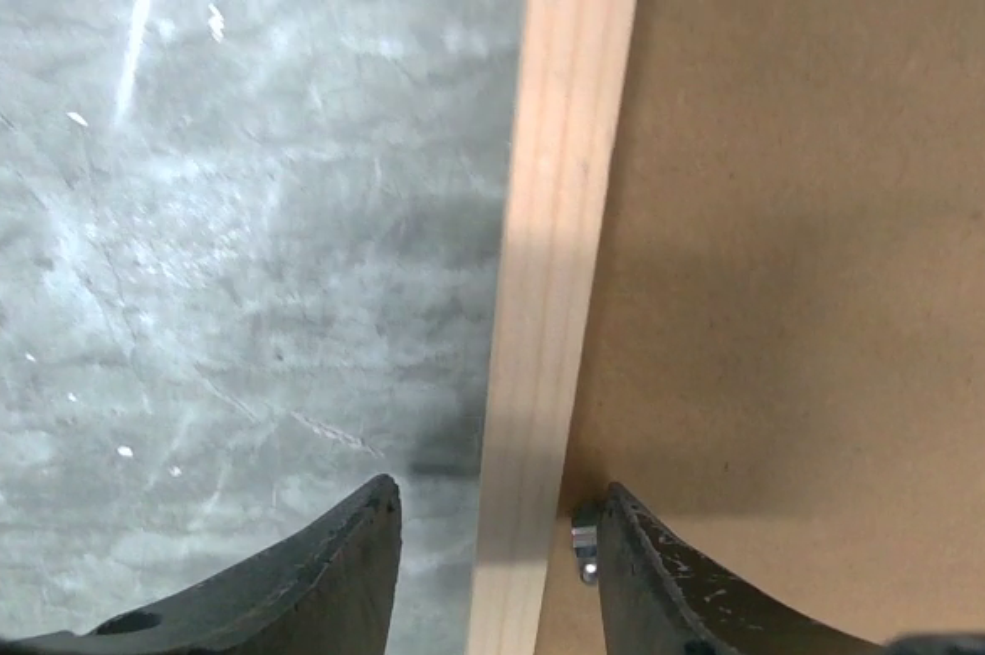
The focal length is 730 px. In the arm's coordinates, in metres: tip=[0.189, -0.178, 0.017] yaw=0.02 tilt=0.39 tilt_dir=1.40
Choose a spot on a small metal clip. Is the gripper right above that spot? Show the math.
Small metal clip: pixel (580, 541)
Spot straight below the gripper: (497, 492)
Error right in the picture ≈ 0.018 m
Error up in the picture ≈ -0.014 m
Picture right, in the arm's axes = (cos(yaw), sin(yaw)) = (cos(0.02), sin(0.02)) = (1.000, 0.020)
Picture up, in the arm's axes = (-sin(yaw), cos(yaw)) = (-0.020, 1.000)
Move = error right · picture right + error up · picture up = 0.018 · (1.000, 0.020) + (-0.014) · (-0.020, 1.000) = (0.018, -0.014) m
Target = tip + move = (0.189, -0.178) + (0.018, -0.014) = (0.207, -0.192) m
Distance to move = √(0.018² + (-0.014)²) = 0.023 m
Lined up (within 0.02 m)? 0.023 ≥ 0.02, so no
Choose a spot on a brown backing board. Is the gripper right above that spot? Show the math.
Brown backing board: pixel (913, 378)
Spot straight below the gripper: (497, 492)
Error right in the picture ≈ 0.084 m
Error up in the picture ≈ 0.022 m
Picture right, in the arm's axes = (cos(yaw), sin(yaw)) = (cos(0.02), sin(0.02)) = (1.000, 0.020)
Picture up, in the arm's axes = (-sin(yaw), cos(yaw)) = (-0.020, 1.000)
Move = error right · picture right + error up · picture up = 0.084 · (1.000, 0.020) + 0.022 · (-0.020, 1.000) = (0.084, 0.024) m
Target = tip + move = (0.189, -0.178) + (0.084, 0.024) = (0.273, -0.154) m
Distance to move = √(0.084² + 0.024²) = 0.087 m
Lined up (within 0.02 m)? 0.087 ≥ 0.02, so no
